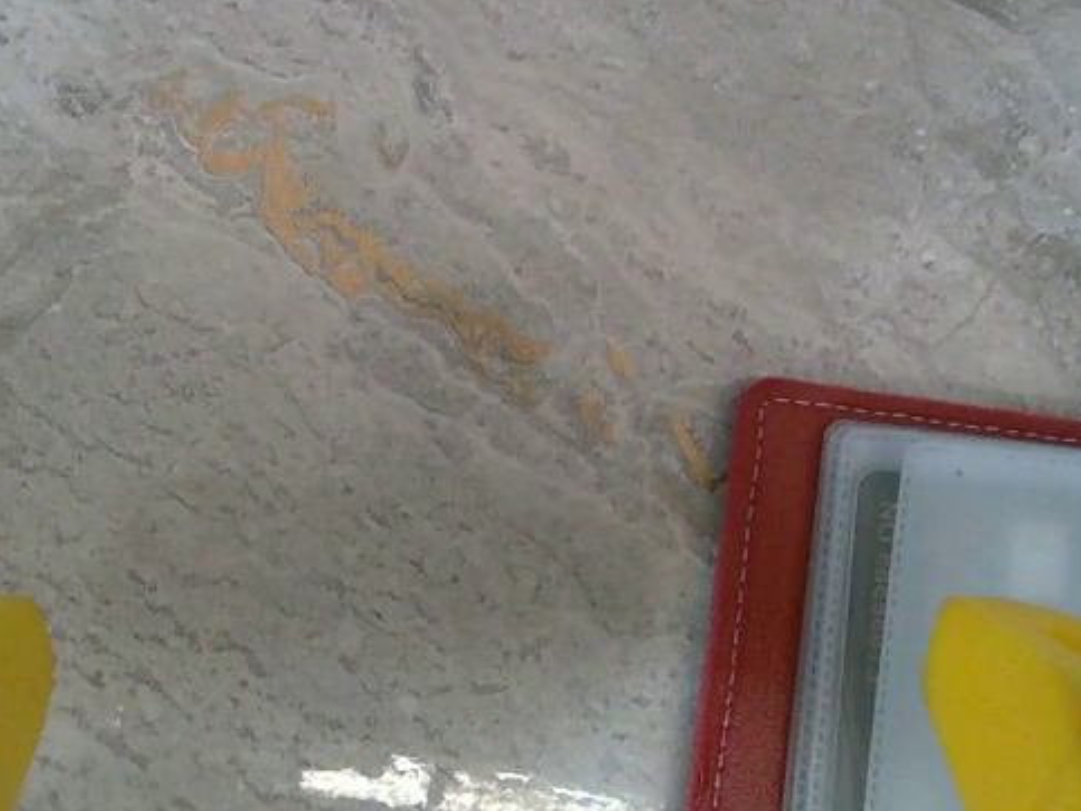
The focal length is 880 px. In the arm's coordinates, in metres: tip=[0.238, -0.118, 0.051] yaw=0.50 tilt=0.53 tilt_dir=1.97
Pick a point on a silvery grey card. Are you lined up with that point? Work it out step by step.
Silvery grey card: pixel (1035, 529)
Going straight down, the gripper lands at: (470, 571)
Gap right in the picture ≈ 0.086 m
Gap up in the picture ≈ 0.005 m
Picture right, in the arm's axes = (cos(yaw), sin(yaw)) = (cos(0.50), sin(0.50)) = (0.878, 0.479)
Picture up, in the arm's axes = (-sin(yaw), cos(yaw)) = (-0.479, 0.878)
Move = gap right × picture right + gap up × picture up = 0.086 × (0.878, 0.479) + 0.005 × (-0.479, 0.878) = (0.073, 0.046) m
New position = tip + move = (0.238, -0.118) + (0.073, 0.046) = (0.311, -0.072) m
Distance to move = √(0.073² + 0.046²) = 0.086 m
Lined up (within 0.02 m)? 0.086 ≥ 0.02, so no
